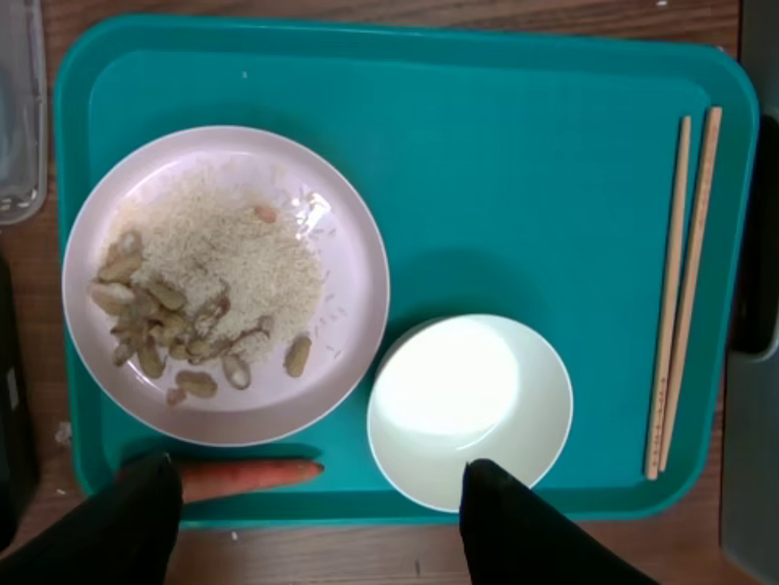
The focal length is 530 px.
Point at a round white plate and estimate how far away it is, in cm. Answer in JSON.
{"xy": [247, 416], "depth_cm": 32.8}
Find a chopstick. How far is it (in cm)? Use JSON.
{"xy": [672, 268], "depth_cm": 33.7}
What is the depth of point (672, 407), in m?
0.354
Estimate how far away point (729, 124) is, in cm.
32.0
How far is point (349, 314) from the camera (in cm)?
32.4
